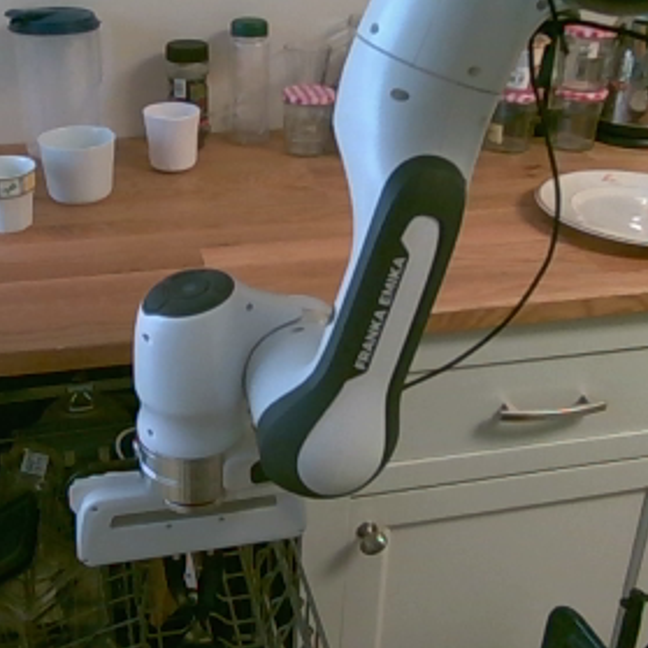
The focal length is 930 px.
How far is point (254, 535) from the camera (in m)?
0.80
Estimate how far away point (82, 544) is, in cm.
76.6
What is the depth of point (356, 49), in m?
0.62
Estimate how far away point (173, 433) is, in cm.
71.4
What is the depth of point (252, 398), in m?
0.68
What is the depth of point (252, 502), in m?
0.79
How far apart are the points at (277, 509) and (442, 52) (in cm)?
41.7
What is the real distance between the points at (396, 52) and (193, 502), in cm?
38.2
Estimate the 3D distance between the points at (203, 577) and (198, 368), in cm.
24.2
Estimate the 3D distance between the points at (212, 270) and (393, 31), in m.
0.23
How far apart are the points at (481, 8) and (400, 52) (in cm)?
5.5
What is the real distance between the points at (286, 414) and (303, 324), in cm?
10.4
